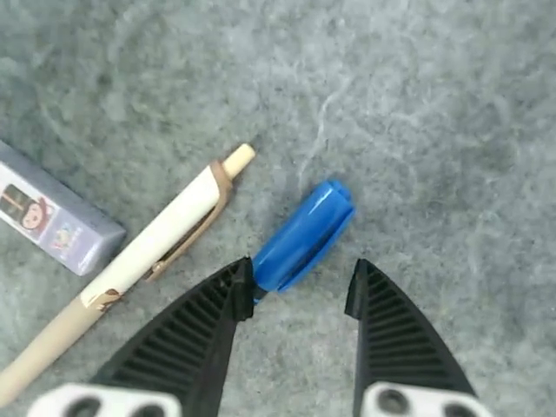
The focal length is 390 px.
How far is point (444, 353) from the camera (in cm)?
9.1
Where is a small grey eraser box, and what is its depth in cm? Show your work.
Location: (51, 221)
Edge pixels: (28, 238), (65, 186)
Apparent span = sqrt((65 - 28)^2 + (238 - 186)^2) = 64 px
Real span: about 2.2 cm
Distance = focal length * real span / apparent span = 390 * 2.2 / 64 = 13.4 cm
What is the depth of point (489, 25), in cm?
12.1
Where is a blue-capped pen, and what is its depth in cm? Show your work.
Location: (304, 234)
Edge pixels: (260, 288), (348, 189)
Apparent span = sqrt((348 - 260)^2 + (288 - 189)^2) = 132 px
Real span: about 4.3 cm
Distance = focal length * real span / apparent span = 390 * 4.3 / 132 = 12.7 cm
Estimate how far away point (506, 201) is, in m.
0.12
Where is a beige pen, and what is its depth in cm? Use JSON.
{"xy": [155, 251], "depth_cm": 13.1}
